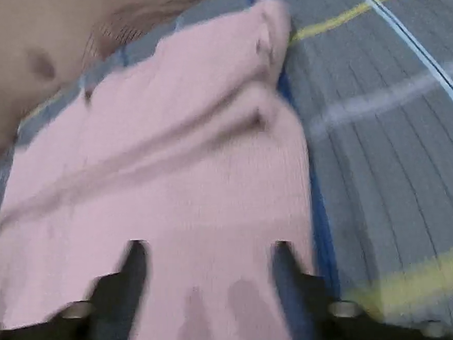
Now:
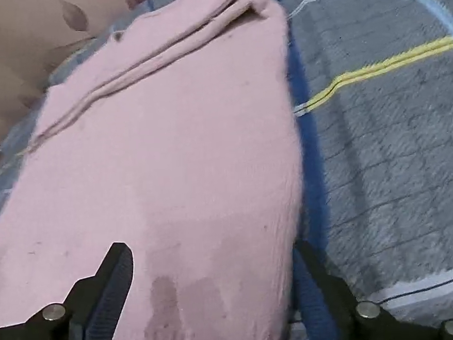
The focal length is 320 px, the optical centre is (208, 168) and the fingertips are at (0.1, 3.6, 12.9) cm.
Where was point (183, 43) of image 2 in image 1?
[165, 151]
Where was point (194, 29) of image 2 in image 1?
[179, 131]
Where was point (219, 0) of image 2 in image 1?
[212, 91]
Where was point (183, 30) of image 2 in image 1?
[165, 127]
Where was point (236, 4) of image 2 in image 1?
[236, 107]
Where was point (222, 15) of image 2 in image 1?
[217, 118]
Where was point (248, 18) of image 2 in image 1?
[254, 134]
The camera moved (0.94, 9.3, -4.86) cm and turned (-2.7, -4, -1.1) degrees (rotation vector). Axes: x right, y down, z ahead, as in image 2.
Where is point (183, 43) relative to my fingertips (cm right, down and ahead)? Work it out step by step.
In image 1: (165, 151)
Lens distortion: too large to triangulate
Estimated depth: about 28.9 cm
Right of the camera: about -2.4 cm
Down from the camera: about -11.9 cm
Offset = (right, down, depth) - fingertips = (-2.4, -11.9, 28.9) - (0.1, 3.6, 12.9) = (-2.5, -15.5, 16.0) cm
If I closed now, would that point be between the fingertips? no
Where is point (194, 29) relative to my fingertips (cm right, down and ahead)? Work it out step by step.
In image 1: (179, 131)
Lens distortion: too large to triangulate
Estimated depth: about 28.8 cm
Right of the camera: about -1.4 cm
Down from the camera: about -13.3 cm
Offset = (right, down, depth) - fingertips = (-1.4, -13.3, 28.8) - (0.1, 3.6, 12.9) = (-1.5, -16.9, 15.9) cm
If I closed now, would that point be between the fingertips? no
